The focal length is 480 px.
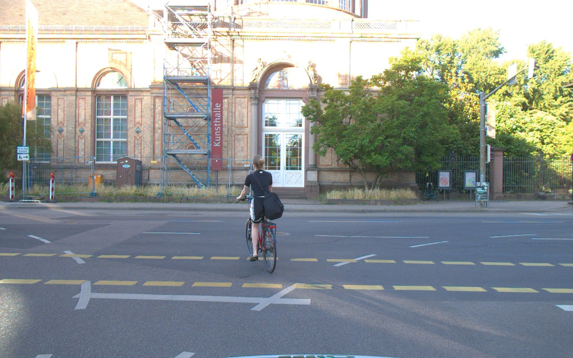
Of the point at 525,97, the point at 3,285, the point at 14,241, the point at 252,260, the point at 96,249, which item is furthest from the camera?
the point at 525,97

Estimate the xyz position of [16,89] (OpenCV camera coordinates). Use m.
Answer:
(-17.49, -5.26, 30.69)

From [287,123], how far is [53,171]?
15027 millimetres

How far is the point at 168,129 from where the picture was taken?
29480 mm

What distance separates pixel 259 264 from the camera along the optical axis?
320 inches

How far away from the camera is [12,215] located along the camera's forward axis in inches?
729

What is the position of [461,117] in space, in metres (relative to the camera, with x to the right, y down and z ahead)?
(11.36, -3.70, 32.22)

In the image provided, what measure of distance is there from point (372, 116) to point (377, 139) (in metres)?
1.56

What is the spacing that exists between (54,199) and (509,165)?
28154 millimetres

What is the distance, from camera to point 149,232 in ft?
40.7

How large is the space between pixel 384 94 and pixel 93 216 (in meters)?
18.5

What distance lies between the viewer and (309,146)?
29497 millimetres

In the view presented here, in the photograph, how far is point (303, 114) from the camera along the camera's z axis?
2997 centimetres

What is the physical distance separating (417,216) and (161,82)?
18102 millimetres

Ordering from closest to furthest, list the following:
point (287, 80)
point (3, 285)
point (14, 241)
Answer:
point (3, 285) < point (14, 241) < point (287, 80)

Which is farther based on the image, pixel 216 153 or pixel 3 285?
pixel 216 153

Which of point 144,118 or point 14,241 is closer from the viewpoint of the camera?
point 14,241

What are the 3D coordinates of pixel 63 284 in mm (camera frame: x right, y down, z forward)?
(-3182, 1439, 6735)

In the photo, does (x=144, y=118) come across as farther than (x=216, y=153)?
Yes

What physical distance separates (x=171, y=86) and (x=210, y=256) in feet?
72.7

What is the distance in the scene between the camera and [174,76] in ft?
89.8

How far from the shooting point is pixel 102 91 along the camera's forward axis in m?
30.6

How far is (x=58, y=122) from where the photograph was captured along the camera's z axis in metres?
30.6
